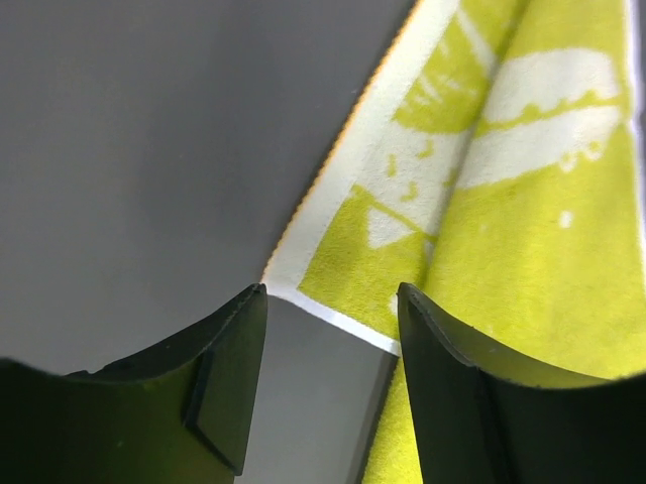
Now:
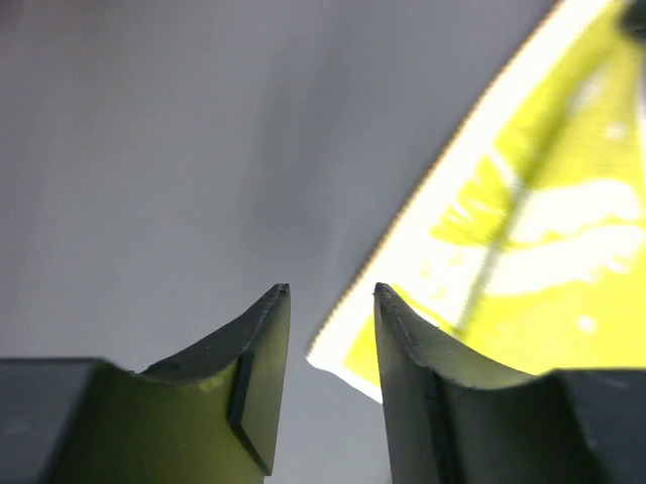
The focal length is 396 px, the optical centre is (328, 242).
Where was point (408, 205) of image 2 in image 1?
[371, 84]
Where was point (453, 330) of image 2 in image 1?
[428, 238]
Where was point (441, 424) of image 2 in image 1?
on the gripper
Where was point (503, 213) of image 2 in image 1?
[474, 92]
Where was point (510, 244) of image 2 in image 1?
[485, 129]
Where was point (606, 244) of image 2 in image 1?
[582, 127]
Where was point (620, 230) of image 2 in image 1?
[596, 109]
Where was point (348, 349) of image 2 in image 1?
[307, 270]
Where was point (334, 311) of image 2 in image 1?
[288, 225]
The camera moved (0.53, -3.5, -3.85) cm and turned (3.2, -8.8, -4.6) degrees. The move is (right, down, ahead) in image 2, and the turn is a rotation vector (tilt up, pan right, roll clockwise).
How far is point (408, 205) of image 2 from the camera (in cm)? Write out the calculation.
Match in image 1: (371, 84)
Lens distortion: small
With the camera's turn undone = (371, 84) rotated by (-3.2, 8.8, 4.6) degrees = (444, 111)
Parallax in y = 111 - 205 = -94 px
Pixels from centre = 111 - 242 = -131 px
Depth = (focal length · move down - pixels from centre · move ahead) / parallax = (396 · (-3.5) - (-131) · (-3.85)) / (-94) = (-1386 - 504.35) / (-94) = -1890.35 / (-94) = 20.1 cm
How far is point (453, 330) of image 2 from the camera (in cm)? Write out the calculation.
Match in image 1: (428, 238)
Lens distortion: small
With the camera's turn undone = (428, 238) rotated by (-3.2, 8.8, 4.6) degrees = (495, 272)
Parallax in y = 272 - 330 = -58 px
Pixels from centre = 272 - 242 = 30 px
Depth = (focal length · move down - pixels from centre · move ahead) / parallax = (396 · (-3.5) - 30 · (-3.85)) / (-58) = (-1386 - (-115.5)) / (-58) = -1270.5 / (-58) = 21.9 cm
